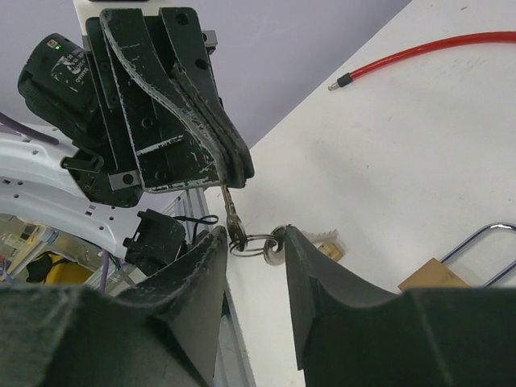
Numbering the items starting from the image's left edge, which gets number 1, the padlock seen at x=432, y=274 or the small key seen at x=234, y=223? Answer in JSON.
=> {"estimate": "the small key"}
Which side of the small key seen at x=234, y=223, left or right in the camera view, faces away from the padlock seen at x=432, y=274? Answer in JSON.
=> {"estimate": "left"}
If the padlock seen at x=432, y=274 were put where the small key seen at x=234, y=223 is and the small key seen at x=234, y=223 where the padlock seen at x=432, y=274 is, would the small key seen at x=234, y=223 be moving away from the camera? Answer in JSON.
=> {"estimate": "yes"}
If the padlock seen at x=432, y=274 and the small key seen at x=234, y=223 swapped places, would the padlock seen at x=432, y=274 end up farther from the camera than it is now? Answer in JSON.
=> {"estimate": "no"}
